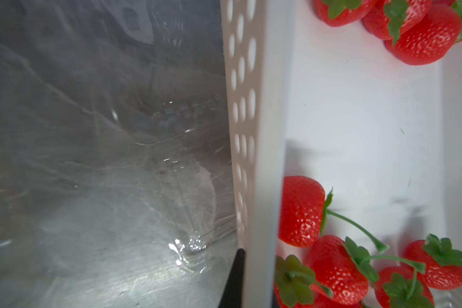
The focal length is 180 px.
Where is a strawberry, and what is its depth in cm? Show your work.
Pixel: (424, 44)
Edges: (416, 24), (442, 57)
Span in pixels = sqrt((442 - 416)^2 + (57 - 24)^2) = 42 px
Actual span ≈ 3.3 cm
Distance = focal length * actual span / span in pixels = 180 * 3.3 / 42 = 14.1 cm
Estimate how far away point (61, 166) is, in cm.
12.2
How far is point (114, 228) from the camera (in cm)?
13.8
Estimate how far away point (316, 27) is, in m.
0.147
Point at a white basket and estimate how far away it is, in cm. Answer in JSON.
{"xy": [364, 117], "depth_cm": 16.1}
